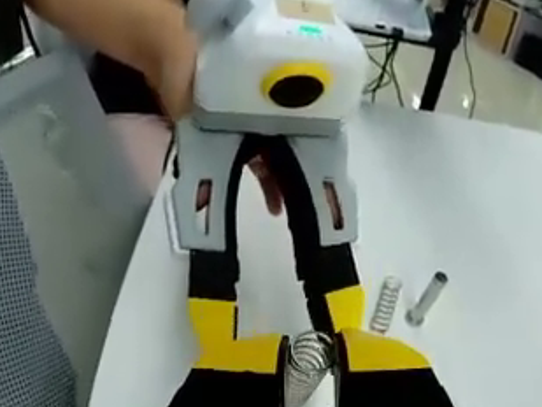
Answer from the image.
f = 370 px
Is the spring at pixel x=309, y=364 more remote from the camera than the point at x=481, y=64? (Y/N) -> N
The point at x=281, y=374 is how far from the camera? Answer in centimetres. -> 8.9 cm
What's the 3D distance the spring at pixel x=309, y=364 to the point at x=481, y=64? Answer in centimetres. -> 447.5 cm
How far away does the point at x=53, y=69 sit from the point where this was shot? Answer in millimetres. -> 247 mm
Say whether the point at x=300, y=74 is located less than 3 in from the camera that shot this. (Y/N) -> N
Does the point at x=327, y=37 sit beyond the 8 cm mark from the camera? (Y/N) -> Y
